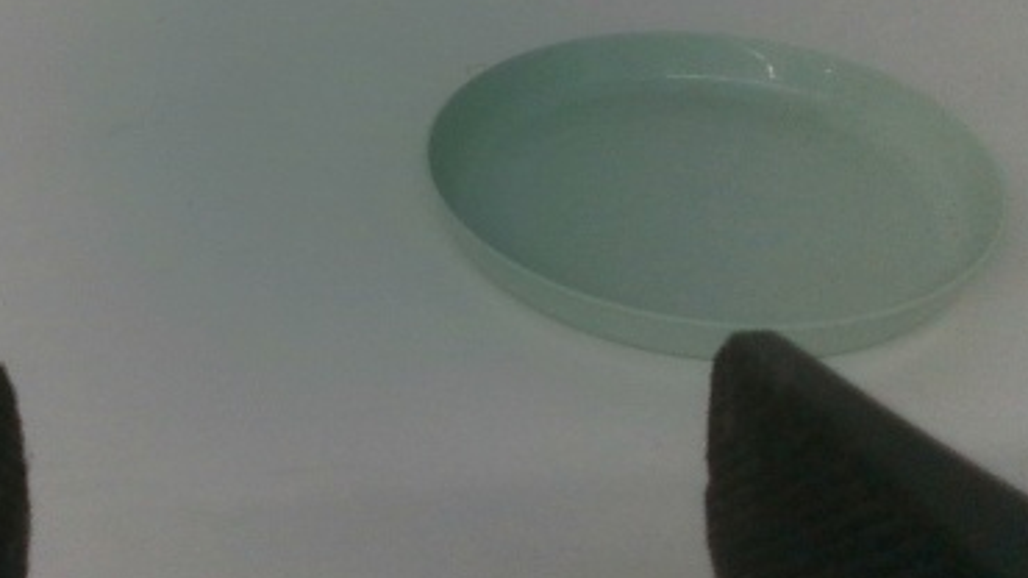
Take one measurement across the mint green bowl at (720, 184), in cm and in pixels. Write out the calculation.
Actual size ≈ 17.9 cm
Edge pixels: (440, 194), (1001, 194)
Size in pixels = 1001 - 440 = 561 px
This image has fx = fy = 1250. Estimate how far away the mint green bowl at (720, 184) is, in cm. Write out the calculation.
Depth = focal length · actual size / size in pixels = 1250 · 17.9 / 561 = 39.9 cm
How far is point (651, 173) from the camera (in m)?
0.45
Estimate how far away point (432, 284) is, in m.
0.40
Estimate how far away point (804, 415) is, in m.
0.10
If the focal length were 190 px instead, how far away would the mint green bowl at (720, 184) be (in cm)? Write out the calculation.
Depth = focal length · actual size / size in pixels = 190 · 17.9 / 561 = 6.1 cm
